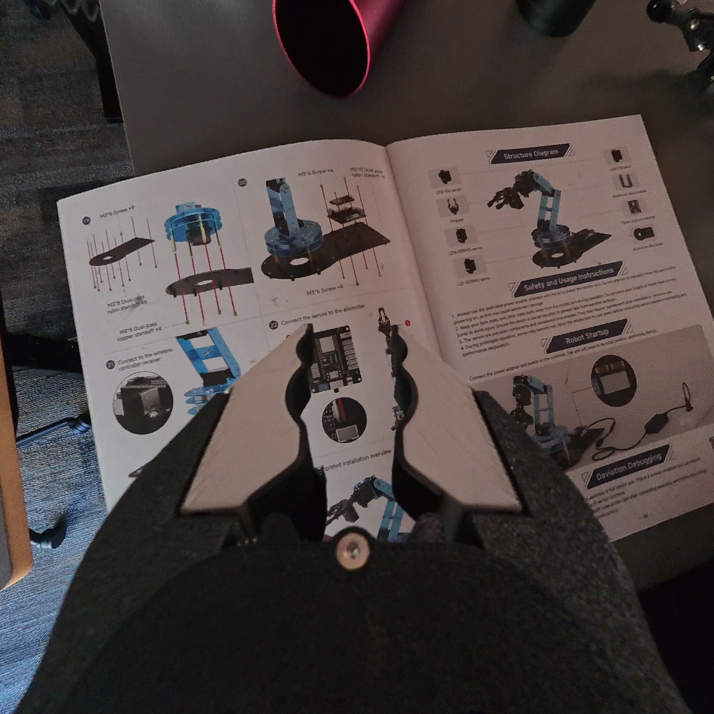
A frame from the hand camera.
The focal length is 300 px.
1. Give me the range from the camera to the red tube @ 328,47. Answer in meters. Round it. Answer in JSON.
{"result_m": 0.20}
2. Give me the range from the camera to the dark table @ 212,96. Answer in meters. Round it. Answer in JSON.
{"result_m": 0.19}
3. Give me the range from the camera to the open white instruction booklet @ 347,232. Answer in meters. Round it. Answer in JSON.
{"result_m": 0.18}
